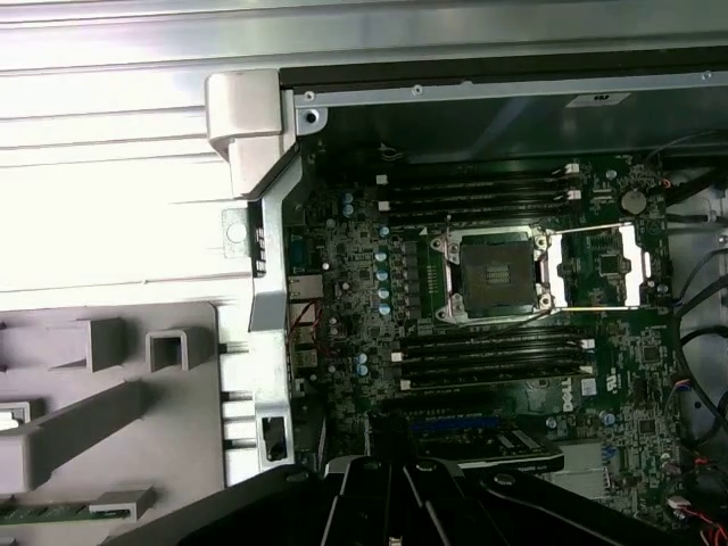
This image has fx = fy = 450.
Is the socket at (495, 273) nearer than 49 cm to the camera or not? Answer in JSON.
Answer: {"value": true}
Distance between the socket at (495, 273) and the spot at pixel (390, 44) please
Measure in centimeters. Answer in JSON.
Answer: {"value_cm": 20.8}
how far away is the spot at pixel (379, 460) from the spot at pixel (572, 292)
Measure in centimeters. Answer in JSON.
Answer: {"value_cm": 29.3}
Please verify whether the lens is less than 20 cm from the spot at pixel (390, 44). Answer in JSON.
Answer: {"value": false}
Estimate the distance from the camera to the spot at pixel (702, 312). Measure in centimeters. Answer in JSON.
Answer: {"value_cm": 37.7}
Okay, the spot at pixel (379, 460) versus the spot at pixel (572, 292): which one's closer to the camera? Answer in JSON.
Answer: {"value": "spot at pixel (379, 460)"}
